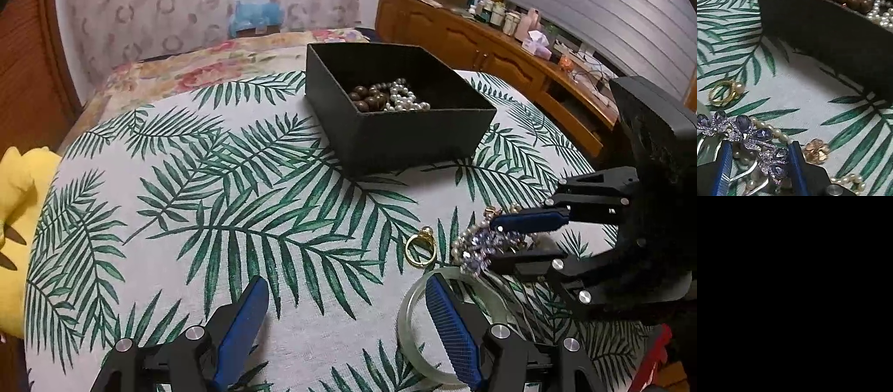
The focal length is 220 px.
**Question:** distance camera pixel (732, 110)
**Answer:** 14.7 centimetres from the camera.

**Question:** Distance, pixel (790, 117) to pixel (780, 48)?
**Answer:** The distance is about 6.4 centimetres.

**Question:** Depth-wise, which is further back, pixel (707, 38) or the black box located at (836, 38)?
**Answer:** Pixel (707, 38), it's more distant.

